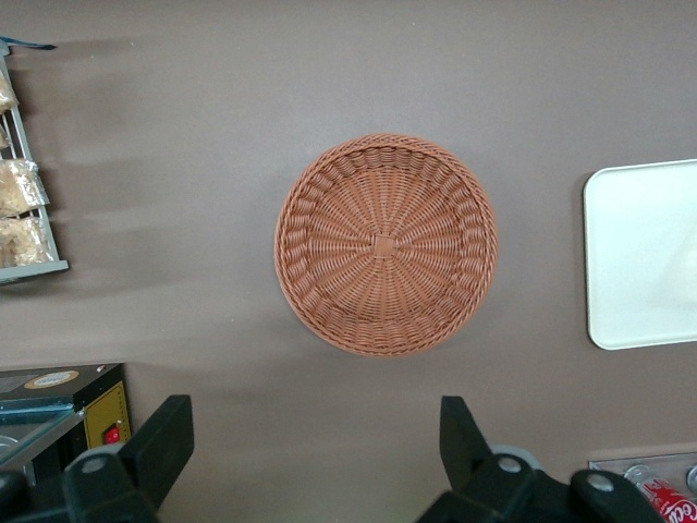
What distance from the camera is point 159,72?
577 millimetres

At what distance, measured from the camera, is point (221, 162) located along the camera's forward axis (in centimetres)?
59.2

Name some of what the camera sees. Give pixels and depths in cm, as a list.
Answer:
- round reddish-brown wicker basket (386, 244): 59.7 cm

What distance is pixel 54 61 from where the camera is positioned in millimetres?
574

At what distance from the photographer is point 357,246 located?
598mm

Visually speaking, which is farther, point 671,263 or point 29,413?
point 671,263

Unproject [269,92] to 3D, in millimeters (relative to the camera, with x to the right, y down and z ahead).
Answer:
(-113, -242, 581)

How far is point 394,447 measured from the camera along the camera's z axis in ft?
2.110

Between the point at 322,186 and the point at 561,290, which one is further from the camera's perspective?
the point at 561,290

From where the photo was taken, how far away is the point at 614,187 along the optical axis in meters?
0.598

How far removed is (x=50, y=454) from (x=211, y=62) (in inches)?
20.93

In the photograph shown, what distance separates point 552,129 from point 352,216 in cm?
30.7

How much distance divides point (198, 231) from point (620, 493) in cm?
58.9

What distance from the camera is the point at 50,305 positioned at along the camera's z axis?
61.3 centimetres

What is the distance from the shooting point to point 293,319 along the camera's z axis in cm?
61.8

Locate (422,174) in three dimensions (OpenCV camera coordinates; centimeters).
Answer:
(9.7, -12.7, 58.3)

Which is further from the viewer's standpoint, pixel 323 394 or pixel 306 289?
pixel 323 394

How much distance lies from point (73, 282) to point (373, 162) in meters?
0.465
